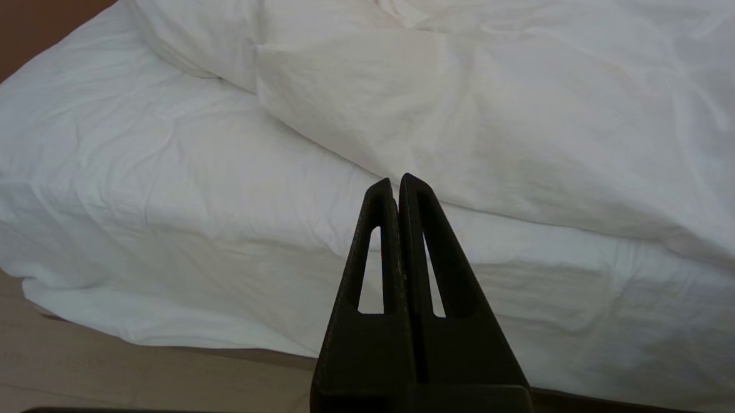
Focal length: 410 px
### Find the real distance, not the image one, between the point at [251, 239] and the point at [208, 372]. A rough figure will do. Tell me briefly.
Close to 549 mm.

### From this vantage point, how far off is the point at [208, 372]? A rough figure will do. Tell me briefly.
I'd estimate 865 mm.

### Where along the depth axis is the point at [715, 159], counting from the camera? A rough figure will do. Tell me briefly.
It's about 410 mm away.

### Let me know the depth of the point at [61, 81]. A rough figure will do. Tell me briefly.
Looks like 615 mm.

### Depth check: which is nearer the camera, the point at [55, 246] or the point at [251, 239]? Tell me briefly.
It looks like the point at [251, 239] is nearer.

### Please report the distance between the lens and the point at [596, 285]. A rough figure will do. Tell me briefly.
I'd say 423 mm.

